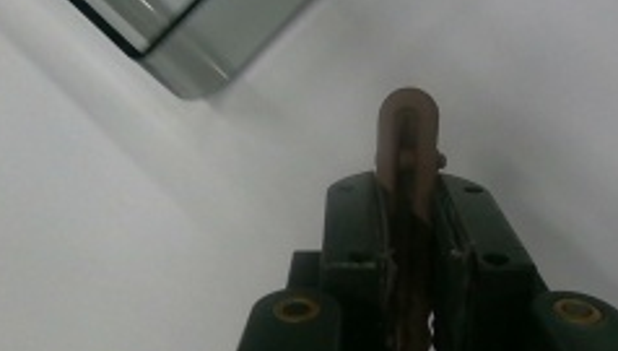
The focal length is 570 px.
the spot at x=572, y=266 z-depth (cm):
14.8
the brownish ribbed plug located at x=411, y=276 camera distance (cm):
9.6
the spot at x=551, y=123 vs the spot at x=398, y=102 closest:
spot at x=398, y=102
the spot at x=331, y=6 vs the spot at x=489, y=269 farther:
spot at x=331, y=6
the spot at x=427, y=55 camera depth (cm):
16.0
depth to the spot at x=595, y=63 (cm):
15.6
3D distance between the brownish ribbed plug located at x=411, y=276 and the spot at x=398, y=102 (cm):
3.0
